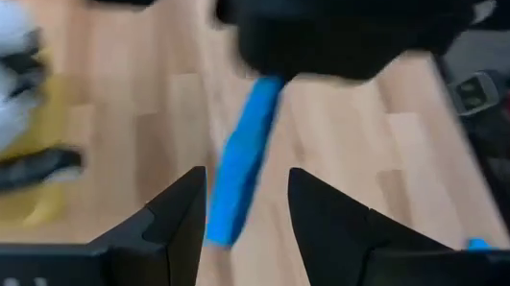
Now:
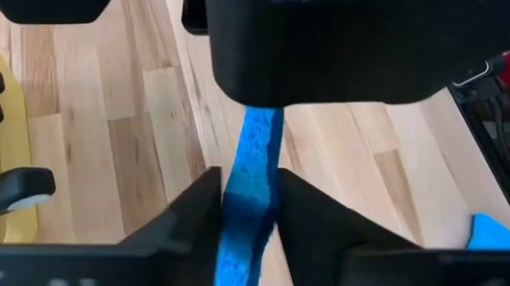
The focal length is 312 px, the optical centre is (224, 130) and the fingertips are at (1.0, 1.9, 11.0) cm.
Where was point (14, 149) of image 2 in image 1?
[54, 131]
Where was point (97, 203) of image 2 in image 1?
[117, 188]
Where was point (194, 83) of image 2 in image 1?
[214, 89]
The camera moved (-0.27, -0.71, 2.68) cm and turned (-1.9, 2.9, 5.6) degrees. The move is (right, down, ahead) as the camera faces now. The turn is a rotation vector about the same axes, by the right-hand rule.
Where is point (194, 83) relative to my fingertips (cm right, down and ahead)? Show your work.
Match in image 1: (214, 89)
Lens distortion: small
With the camera's turn undone = (214, 89) rotated by (1.9, -2.9, -5.6) degrees = (194, 80)
Disparity in y = 80 − 83 = -3 px, too small to triangulate
Estimated depth ≈ 34.5 cm
Right of the camera = (x − centre x) × depth / focal length = (194 − 224) × 34.5 / 312 = -3.3 cm
Down from the camera = (y − centre y) × depth / focal length = (83 − 130) × 34.5 / 312 = -5.2 cm
Offset = (right, down, depth) − fingertips = (-3.3, -5.2, 34.5) − (1.0, 1.9, 11.0) = (-4.3, -7.1, 23.5) cm
Between the fingers? no
